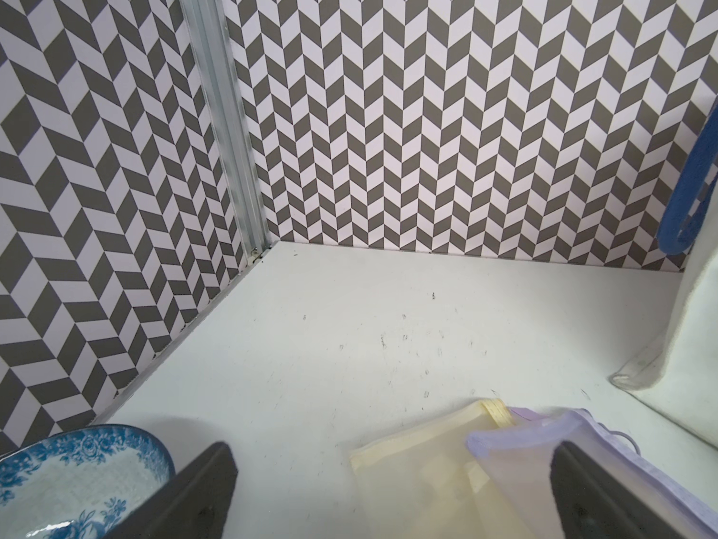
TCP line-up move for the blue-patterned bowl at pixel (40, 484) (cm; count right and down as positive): (-18.7, +9.3)
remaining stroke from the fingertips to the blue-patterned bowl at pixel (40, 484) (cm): 4.8
